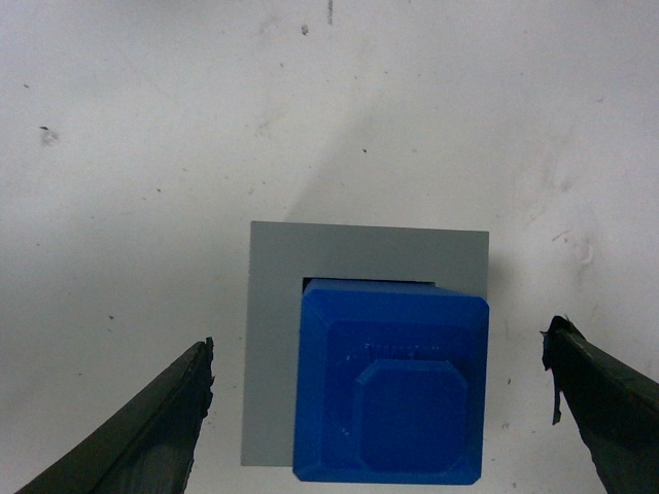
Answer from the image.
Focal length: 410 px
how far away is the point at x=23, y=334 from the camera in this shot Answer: 0.220 meters
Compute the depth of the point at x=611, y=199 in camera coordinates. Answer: 0.240 meters
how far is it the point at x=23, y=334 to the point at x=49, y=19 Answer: 0.175 meters
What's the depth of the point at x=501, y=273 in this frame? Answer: 0.235 meters
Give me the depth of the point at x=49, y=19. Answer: 0.225 meters
